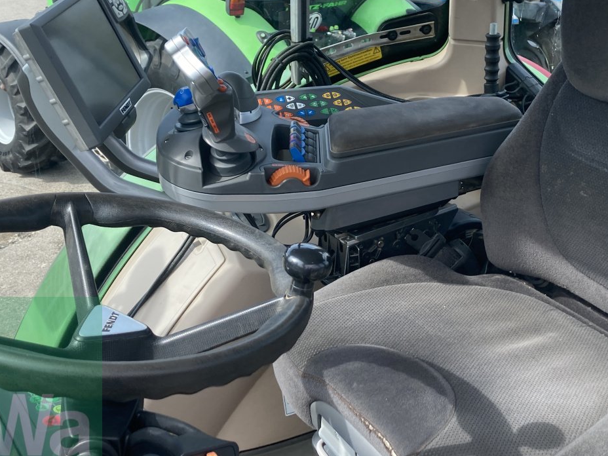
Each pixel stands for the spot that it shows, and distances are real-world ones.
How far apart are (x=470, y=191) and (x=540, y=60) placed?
0.61 meters

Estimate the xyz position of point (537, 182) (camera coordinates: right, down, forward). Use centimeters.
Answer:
(47, -9, 157)

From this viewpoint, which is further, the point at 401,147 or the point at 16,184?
the point at 16,184

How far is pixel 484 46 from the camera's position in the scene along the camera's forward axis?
88.1 inches

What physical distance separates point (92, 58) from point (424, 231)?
816 mm

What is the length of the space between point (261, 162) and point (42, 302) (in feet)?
1.76

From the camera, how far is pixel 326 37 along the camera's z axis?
2.67m

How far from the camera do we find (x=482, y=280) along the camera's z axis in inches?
66.1

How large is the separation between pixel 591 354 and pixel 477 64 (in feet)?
3.71

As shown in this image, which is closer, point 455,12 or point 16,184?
point 455,12

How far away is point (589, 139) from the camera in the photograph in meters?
1.49

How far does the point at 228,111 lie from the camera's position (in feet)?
5.04

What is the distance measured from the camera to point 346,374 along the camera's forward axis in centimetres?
128

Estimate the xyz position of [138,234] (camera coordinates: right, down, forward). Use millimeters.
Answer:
(-371, 15, 1803)

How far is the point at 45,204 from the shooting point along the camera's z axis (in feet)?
3.41

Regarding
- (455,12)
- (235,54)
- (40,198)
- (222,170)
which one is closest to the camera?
(40,198)

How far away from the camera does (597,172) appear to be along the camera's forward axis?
1477 millimetres

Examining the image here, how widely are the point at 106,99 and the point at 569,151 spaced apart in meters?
0.93

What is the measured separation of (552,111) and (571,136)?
0.07 m

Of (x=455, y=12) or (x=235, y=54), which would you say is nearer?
(x=455, y=12)

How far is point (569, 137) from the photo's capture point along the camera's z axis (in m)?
1.52

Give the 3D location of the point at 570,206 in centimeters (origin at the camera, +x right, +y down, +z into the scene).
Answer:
(51, -4, 152)

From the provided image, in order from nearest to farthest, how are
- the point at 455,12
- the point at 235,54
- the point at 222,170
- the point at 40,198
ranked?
1. the point at 40,198
2. the point at 222,170
3. the point at 455,12
4. the point at 235,54
